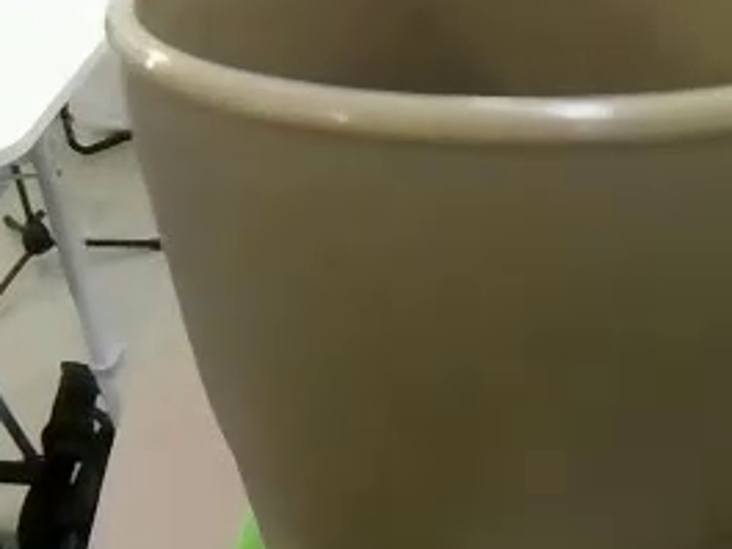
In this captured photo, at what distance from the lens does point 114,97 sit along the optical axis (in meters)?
2.793

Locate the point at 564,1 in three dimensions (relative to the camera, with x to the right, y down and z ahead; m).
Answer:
(0.023, -0.032, 0.114)

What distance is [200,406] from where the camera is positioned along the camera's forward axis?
491 mm

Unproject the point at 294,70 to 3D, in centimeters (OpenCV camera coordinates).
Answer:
(-0.8, -2.3, 11.1)

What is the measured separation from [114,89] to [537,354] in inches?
112.08

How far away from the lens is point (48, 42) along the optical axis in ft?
3.465

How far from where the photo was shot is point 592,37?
11.5 centimetres

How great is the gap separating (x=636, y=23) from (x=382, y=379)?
6.5cm

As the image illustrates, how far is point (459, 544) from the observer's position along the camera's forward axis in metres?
0.077

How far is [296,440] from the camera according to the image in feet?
0.257

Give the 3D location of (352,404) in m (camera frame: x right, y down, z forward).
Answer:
(-0.001, 0.009, 0.072)

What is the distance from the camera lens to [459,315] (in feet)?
0.205

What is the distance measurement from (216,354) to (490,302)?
28mm

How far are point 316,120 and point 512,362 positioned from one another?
0.066ft

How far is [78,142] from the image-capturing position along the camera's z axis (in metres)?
2.832

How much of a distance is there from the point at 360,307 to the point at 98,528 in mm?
400

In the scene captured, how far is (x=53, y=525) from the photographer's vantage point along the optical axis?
136.3 centimetres
